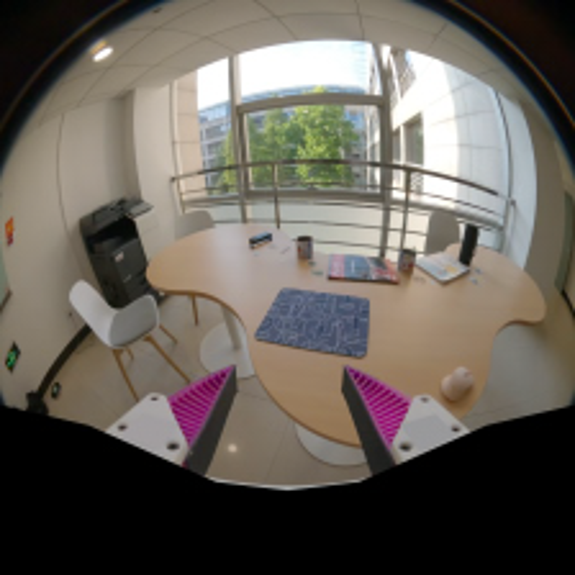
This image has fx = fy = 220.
Operator: Report the depth value at the black cabinet. Don't guess: give "skip" if it isn't shown.
Robot: About 1.4 metres
Operator: What's the camera depth reading for the dark blue-grey mouse mat? Don't guess: give "skip" if it isn't shown.
Robot: About 0.6 metres
Operator: Find any cup and give the pixel. Don't guess: give "skip" if it isn't shown.
Robot: 304,250
